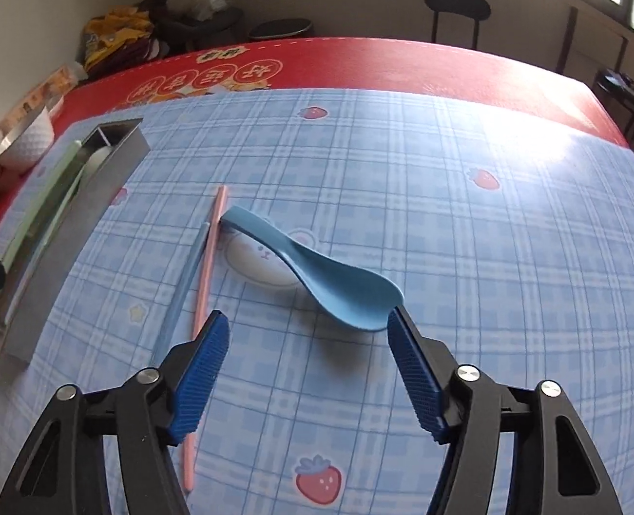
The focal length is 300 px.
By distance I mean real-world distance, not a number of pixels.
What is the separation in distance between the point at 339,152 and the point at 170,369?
222mm

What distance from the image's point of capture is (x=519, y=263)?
0.589 feet

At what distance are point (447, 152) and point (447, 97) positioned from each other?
0.11 metres

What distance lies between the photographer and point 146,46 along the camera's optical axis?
2.033ft

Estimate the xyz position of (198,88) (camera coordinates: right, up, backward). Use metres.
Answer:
(-0.169, 0.240, -0.358)

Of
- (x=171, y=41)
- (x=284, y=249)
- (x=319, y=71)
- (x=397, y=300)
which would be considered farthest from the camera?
(x=171, y=41)

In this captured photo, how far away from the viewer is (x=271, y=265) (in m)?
0.20

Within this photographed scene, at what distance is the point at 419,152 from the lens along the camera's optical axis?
24.3cm

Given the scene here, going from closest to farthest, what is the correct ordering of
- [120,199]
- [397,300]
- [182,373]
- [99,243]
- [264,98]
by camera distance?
[182,373] < [397,300] < [99,243] < [120,199] < [264,98]

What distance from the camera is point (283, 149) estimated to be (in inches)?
10.22

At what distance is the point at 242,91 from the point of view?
1.085 feet

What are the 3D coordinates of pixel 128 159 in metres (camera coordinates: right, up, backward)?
(-0.197, 0.101, -0.259)

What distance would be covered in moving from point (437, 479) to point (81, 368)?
0.820 ft

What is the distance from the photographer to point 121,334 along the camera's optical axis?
18.0 cm

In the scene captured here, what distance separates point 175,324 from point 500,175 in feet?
0.93

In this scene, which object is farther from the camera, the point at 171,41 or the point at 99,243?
the point at 171,41

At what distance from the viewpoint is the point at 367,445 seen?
5.38 inches

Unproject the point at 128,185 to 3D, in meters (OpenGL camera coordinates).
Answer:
(-0.195, 0.072, -0.262)

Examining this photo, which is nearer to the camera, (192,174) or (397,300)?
(397,300)

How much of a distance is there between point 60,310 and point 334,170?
0.902 feet

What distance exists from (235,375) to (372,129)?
238mm

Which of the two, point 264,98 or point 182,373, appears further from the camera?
point 264,98

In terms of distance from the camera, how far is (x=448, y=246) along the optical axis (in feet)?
0.64
